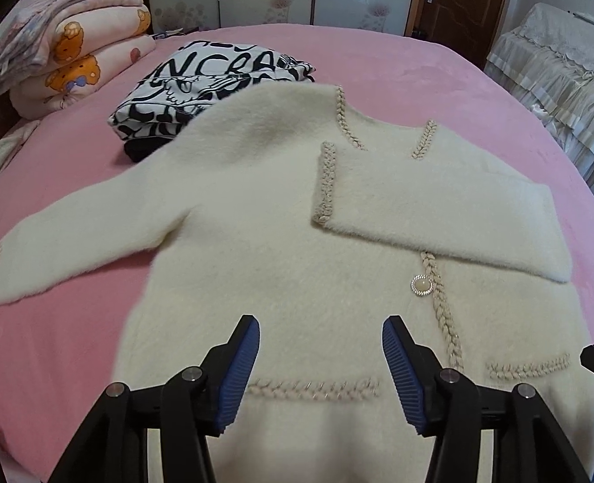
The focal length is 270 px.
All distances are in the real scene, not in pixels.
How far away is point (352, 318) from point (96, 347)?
0.823ft

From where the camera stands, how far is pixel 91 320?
21.9cm

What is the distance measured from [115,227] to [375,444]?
342mm

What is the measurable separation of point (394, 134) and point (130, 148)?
42.7 cm

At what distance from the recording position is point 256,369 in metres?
0.196

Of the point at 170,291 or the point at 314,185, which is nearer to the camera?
the point at 170,291

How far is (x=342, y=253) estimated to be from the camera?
0.851 feet

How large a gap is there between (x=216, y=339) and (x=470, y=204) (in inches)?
13.28

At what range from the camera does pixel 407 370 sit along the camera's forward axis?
0.077 metres

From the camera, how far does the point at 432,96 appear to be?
0.527 metres

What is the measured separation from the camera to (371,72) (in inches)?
23.59

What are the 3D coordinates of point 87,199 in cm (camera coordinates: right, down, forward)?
(-30.5, -6.4, 30.9)

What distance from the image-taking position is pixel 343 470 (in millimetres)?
146

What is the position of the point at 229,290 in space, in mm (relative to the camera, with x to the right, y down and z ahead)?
(-61, 43, 238)

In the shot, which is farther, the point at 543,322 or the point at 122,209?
the point at 122,209

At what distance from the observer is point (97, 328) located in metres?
0.215

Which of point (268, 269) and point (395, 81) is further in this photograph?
point (395, 81)

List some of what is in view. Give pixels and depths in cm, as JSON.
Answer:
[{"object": "cream fluffy cardigan", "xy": [282, 235], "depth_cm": 27.0}, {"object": "folded black-and-white lettered garment", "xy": [193, 85], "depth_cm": 35.0}, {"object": "pearl button", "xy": [422, 286], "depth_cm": 23.7}]
